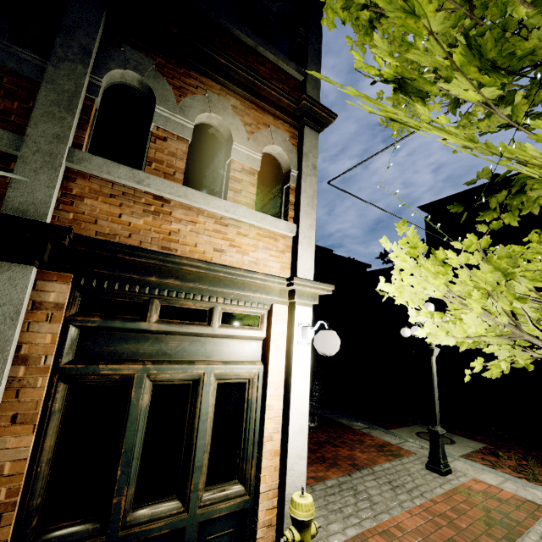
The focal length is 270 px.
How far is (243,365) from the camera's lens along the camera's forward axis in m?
3.40

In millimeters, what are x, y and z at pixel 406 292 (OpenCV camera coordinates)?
(1384, 221, 2777)

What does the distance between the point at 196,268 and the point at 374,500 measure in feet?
16.6

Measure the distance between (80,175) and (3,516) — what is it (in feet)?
9.27

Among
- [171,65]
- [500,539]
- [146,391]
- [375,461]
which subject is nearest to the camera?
[146,391]

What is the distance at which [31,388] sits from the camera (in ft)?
7.27

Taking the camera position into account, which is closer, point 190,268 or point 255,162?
point 190,268

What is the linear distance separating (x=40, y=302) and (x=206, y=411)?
196cm

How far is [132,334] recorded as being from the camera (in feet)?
9.34

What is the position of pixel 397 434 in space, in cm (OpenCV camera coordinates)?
(381, 491, 816)

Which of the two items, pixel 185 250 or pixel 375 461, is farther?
pixel 375 461

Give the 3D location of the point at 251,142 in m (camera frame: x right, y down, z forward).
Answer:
(-0.28, -1.80, 3.81)

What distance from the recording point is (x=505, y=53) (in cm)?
140

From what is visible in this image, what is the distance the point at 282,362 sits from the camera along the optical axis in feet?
11.7

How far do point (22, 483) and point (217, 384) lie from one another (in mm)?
1791

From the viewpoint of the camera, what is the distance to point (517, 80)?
141cm

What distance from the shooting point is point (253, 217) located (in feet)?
11.7

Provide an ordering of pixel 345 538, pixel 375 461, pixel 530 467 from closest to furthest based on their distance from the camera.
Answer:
pixel 345 538, pixel 375 461, pixel 530 467

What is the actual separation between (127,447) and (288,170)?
13.1 ft

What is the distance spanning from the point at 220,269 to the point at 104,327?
1.28 meters

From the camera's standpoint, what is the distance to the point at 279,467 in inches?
130

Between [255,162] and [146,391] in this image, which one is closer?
[146,391]

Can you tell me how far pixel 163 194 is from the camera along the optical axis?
299 cm
